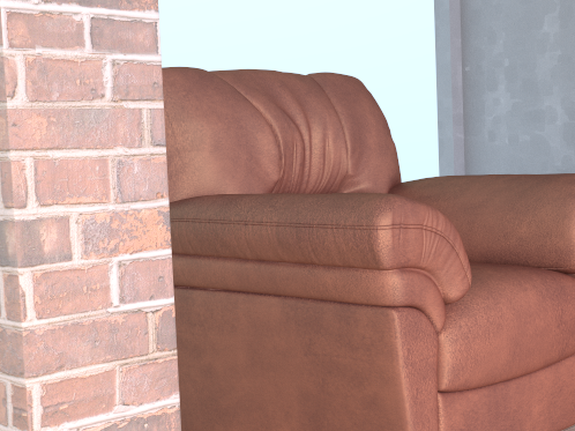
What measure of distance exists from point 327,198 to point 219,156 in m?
0.51

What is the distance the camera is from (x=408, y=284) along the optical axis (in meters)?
1.88

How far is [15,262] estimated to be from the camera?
1139 millimetres

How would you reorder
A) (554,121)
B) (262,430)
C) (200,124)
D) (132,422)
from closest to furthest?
(132,422) < (262,430) < (200,124) < (554,121)

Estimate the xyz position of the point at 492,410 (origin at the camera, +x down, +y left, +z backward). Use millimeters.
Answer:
(404, -423, -2083)

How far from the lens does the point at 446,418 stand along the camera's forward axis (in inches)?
77.9

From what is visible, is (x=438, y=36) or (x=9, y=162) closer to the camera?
(x=9, y=162)

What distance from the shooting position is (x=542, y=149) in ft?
16.0

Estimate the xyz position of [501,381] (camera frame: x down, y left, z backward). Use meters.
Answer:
(0.35, -0.45, -2.11)

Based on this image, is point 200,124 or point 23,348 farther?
point 200,124

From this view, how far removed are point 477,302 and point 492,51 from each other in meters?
3.22

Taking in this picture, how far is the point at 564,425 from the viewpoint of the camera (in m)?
2.28

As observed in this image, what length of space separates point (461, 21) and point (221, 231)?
3.36m

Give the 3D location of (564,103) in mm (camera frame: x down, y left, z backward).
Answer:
(-533, -1310, -4759)

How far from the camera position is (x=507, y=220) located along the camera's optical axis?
2.45 meters

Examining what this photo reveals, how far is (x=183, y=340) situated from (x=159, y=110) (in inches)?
46.2

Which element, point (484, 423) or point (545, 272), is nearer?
point (484, 423)

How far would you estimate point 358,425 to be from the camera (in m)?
1.99

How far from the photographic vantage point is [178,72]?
2.50m

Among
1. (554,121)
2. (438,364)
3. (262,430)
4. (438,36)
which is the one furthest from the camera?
(438,36)

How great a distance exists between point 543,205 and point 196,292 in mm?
836

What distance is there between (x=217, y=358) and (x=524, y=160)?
304 centimetres
